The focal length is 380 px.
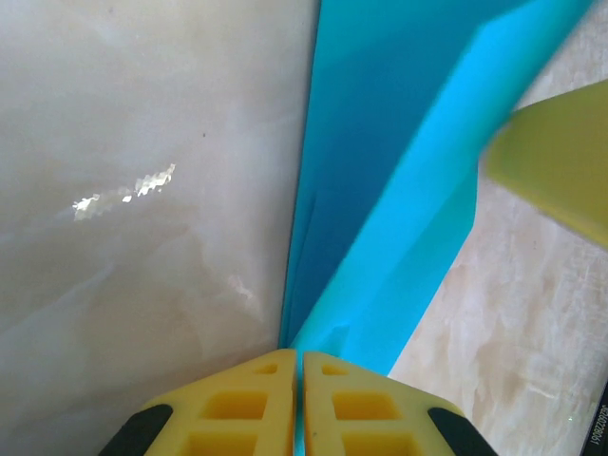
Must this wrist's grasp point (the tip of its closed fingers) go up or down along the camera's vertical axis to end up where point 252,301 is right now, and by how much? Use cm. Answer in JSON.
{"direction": "up", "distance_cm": 1.8}

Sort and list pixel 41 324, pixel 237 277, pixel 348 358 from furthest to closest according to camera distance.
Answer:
pixel 348 358 > pixel 237 277 > pixel 41 324

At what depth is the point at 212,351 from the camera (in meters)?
0.083

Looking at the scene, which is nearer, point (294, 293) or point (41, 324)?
point (41, 324)

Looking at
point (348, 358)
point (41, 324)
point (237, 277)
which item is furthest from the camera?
point (348, 358)

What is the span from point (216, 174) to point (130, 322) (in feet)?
0.113

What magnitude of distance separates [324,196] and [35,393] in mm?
69

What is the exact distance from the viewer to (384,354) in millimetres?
122

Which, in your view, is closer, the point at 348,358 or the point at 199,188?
the point at 199,188

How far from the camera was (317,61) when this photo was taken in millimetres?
92

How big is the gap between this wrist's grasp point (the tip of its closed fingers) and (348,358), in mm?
22

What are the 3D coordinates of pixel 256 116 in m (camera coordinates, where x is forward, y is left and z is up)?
(0.087, 0.010, 0.027)

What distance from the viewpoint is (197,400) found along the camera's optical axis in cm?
6.5

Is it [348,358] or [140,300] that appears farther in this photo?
[348,358]

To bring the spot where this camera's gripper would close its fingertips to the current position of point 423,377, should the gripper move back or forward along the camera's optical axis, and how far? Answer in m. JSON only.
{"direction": "forward", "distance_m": 0.046}

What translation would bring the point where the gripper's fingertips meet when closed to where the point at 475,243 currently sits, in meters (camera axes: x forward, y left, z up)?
(0.067, -0.076, 0.029)

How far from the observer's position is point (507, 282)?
0.609 ft

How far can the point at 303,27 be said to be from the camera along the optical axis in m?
0.094

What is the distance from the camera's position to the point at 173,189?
0.075 meters

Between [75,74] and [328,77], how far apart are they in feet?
0.178

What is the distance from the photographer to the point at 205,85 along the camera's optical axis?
7.8 cm

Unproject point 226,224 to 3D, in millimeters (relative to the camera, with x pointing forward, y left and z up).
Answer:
(83, 16, 1)

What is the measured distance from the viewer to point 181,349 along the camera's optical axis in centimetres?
7.8

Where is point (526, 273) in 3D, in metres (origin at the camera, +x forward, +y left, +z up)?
(0.203, -0.125, -0.023)

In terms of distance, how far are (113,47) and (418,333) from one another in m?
0.125

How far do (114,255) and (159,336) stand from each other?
19mm
